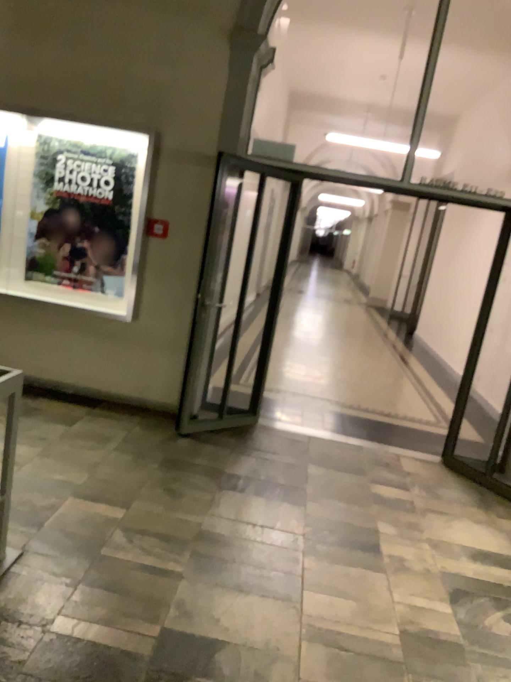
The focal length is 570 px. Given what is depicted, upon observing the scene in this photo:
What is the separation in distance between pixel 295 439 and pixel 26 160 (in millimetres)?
3113

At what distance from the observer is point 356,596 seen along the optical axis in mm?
2783

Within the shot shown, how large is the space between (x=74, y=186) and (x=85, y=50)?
1023 millimetres

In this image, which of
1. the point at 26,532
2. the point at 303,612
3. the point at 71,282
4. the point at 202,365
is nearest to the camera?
the point at 303,612

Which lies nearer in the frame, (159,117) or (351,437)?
(159,117)

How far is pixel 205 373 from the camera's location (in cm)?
440

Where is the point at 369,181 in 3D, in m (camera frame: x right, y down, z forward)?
(0.90, -1.19, 4.48)

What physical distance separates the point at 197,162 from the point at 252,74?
2.55 ft

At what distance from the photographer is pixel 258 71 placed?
14.3 feet

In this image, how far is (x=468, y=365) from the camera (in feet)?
15.0

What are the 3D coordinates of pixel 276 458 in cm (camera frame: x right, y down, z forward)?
(17, 93, 428)

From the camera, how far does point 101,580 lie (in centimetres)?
256

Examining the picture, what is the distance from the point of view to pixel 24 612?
7.48ft

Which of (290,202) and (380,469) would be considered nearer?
(380,469)

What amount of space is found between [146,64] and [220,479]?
3.13 metres

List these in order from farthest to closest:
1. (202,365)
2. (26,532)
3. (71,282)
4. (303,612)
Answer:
(71,282), (202,365), (26,532), (303,612)

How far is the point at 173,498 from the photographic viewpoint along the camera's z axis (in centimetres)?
343

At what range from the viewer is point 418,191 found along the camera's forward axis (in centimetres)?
458

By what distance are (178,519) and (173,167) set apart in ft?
8.69

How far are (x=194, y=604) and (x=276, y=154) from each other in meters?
3.63

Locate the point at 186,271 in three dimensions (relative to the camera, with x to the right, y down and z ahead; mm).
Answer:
(-550, -497, 4605)

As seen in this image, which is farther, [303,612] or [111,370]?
[111,370]

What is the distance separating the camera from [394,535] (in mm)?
3432
